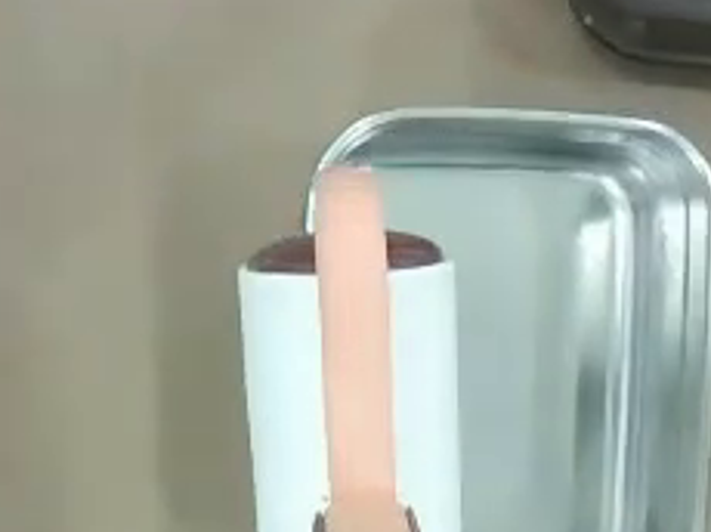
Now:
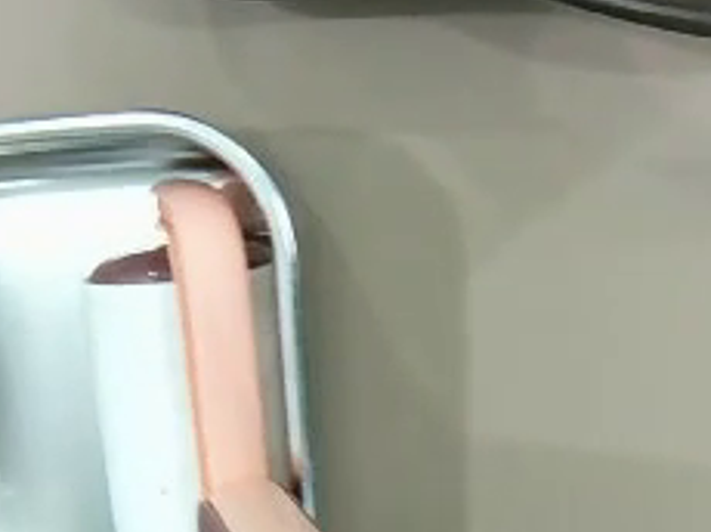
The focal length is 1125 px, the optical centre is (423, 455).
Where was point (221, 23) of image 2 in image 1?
[575, 73]
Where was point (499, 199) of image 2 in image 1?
out of view
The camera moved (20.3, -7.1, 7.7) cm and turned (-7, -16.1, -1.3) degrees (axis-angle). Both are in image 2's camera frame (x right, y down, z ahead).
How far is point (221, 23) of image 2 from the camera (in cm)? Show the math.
In image 1: (575, 73)
Lens distortion: too large to triangulate
Estimated depth ≈ 24.9 cm
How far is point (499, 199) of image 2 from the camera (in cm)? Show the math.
In image 1: out of view, so can't triangulate
Estimated depth ≈ 25.5 cm
